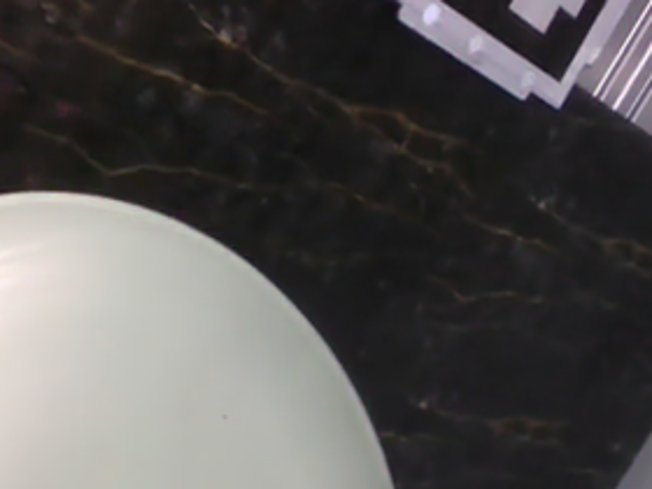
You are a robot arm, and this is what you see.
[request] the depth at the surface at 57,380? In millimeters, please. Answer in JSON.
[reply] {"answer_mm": 230}
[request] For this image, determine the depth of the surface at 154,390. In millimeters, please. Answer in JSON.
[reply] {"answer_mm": 226}
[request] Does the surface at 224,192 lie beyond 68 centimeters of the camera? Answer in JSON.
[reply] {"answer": false}
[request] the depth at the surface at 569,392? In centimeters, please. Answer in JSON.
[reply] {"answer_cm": 76.4}
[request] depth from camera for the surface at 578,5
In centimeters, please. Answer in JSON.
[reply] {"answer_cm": 57.2}
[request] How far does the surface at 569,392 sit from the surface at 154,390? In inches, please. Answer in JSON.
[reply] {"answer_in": 23.0}
